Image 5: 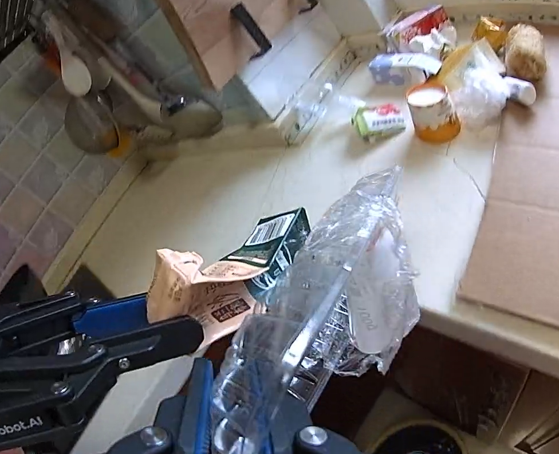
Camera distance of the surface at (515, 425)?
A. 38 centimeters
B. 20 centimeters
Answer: A
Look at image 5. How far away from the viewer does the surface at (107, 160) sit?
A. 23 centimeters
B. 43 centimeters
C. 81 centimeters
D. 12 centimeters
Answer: C
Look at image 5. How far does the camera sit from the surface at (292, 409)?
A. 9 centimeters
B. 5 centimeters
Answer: A
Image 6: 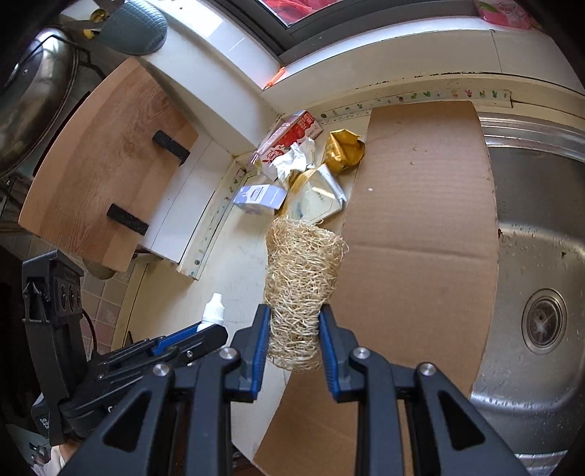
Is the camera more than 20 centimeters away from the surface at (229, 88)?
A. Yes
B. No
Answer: A
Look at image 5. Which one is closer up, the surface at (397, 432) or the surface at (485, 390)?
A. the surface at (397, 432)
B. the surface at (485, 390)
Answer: B
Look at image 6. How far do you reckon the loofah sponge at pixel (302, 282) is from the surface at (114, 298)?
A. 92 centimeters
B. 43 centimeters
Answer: A
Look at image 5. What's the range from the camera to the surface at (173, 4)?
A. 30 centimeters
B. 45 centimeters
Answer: A
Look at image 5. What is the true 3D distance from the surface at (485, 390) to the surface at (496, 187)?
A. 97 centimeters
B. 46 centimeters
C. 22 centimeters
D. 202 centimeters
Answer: C
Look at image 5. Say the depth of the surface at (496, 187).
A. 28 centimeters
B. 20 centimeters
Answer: A
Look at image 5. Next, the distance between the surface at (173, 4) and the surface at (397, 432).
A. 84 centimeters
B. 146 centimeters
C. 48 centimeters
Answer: A
